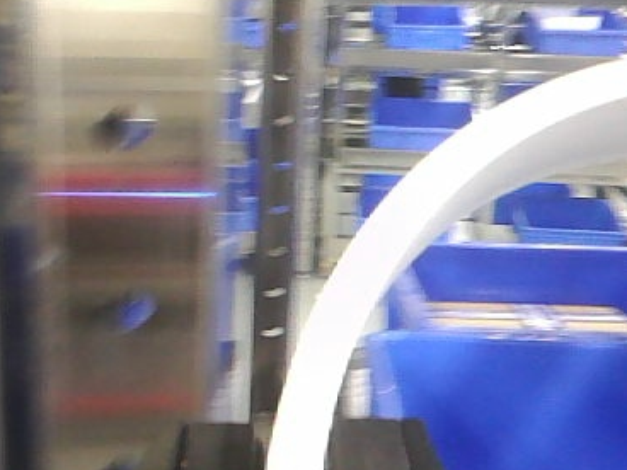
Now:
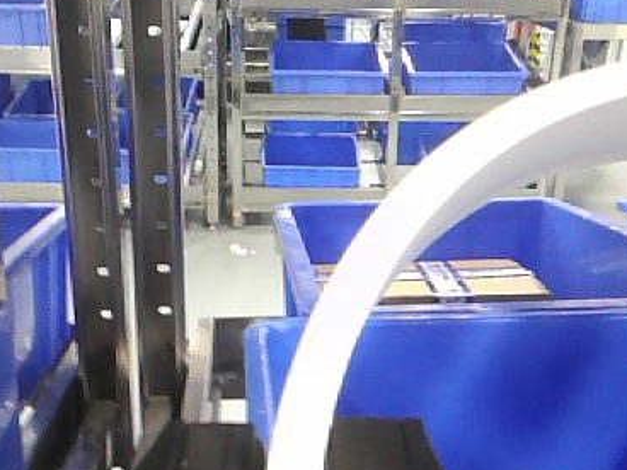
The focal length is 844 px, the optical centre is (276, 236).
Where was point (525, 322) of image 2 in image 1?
[624, 350]
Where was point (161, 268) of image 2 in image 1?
[270, 293]
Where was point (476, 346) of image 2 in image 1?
[575, 369]
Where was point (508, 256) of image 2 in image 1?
[610, 303]
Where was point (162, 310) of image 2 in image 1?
[267, 333]
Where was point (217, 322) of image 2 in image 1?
hidden
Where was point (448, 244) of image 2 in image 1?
[547, 290]
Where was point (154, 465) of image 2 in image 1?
on the gripper
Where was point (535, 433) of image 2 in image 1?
out of view
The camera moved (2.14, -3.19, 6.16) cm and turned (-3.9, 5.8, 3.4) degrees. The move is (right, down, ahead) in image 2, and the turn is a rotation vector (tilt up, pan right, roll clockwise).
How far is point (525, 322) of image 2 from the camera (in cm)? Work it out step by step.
In image 1: (624, 350)
Lens distortion: small
Without the rotation = (624, 350) rotated by (3.9, -5.8, -3.4) degrees = (530, 271)
Parallax in y = 271 − 322 = -51 px
Pixels from centre = 271 − 236 = 35 px
Depth = (focal length × move down − pixels from centre × move ahead) ÷ parallax = (844 × (-3.19) − 35 × 6.16) ÷ (-51) = (-2692.36 − 215.6) ÷ (-51) = -2907.96 ÷ (-51) = 57.0 cm
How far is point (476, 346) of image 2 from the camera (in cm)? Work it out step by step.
In image 1: (575, 369)
Lens distortion: small
Without the rotation = (575, 369) rotated by (3.9, -5.8, -3.4) degrees = (485, 293)
Parallax in y = 293 − 346 = -53 px
Pixels from centre = 293 − 236 = 57 px
Depth = (focal length × move down − pixels from centre × move ahead) ÷ parallax = (844 × (-3.19) − 57 × 6.16) ÷ (-53) = (-2692.36 − 351.12) ÷ (-53) = -3043.48 ÷ (-53) = 57.4 cm
